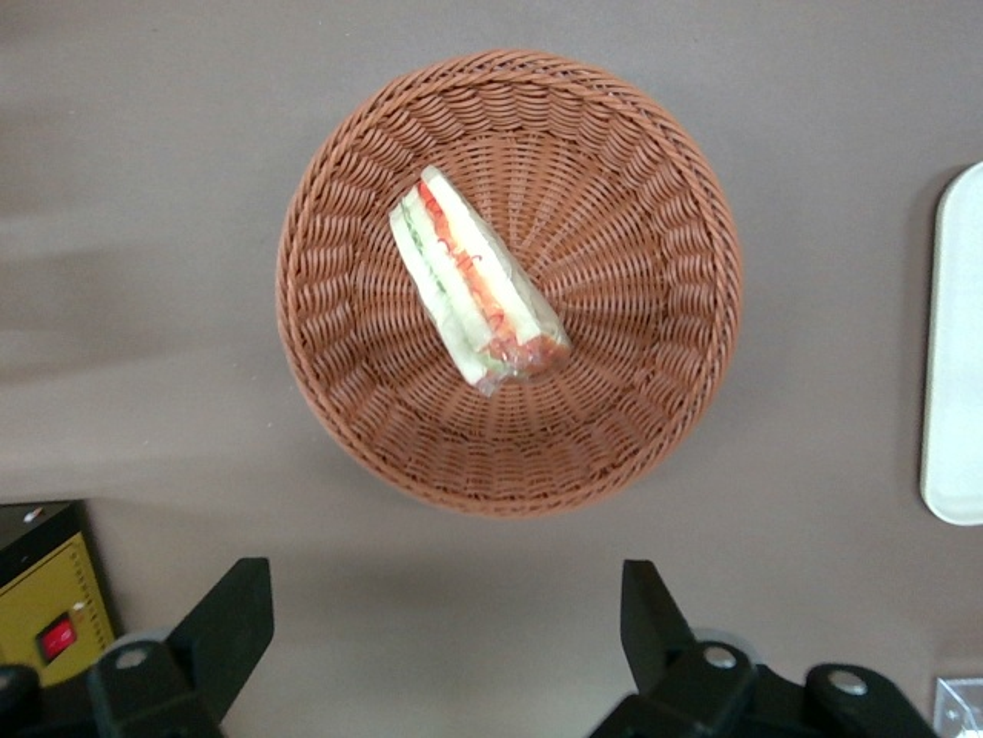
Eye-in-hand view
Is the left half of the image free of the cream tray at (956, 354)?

yes

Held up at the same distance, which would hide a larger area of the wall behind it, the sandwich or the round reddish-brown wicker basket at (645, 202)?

the round reddish-brown wicker basket

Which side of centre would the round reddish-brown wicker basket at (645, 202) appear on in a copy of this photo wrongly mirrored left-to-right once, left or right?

left

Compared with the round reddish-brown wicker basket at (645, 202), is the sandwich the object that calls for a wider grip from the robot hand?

no

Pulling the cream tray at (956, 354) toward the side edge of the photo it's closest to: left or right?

right

